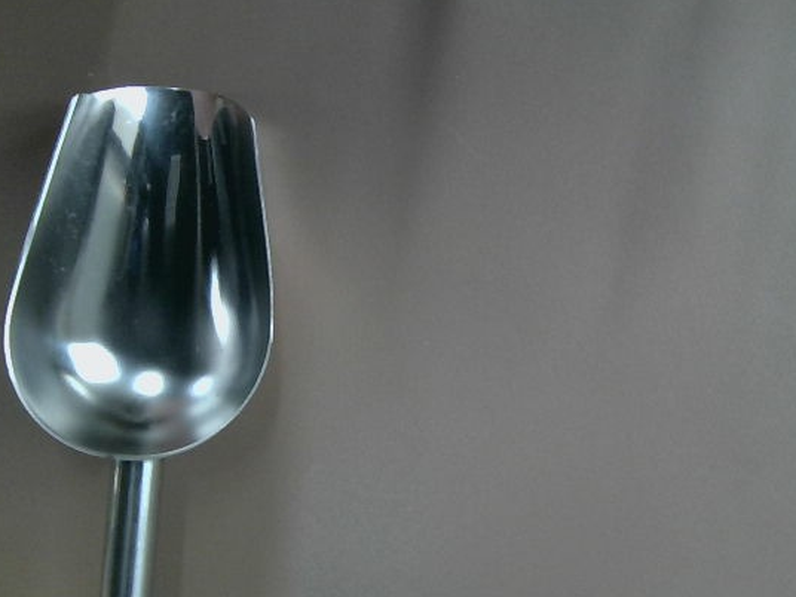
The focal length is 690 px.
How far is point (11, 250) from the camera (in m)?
0.29
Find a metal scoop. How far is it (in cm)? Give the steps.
Pixel: (137, 330)
Edge pixels: (6, 354), (237, 415)
Apparent size = √((237 − 6)² + (415 − 354)²) = 239 px
Actual size ≈ 8.7 cm
Distance from the camera = focal length × actual size / apparent size = 690 × 8.7 / 239 = 25.1 cm
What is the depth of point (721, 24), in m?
0.29
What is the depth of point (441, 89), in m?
0.29
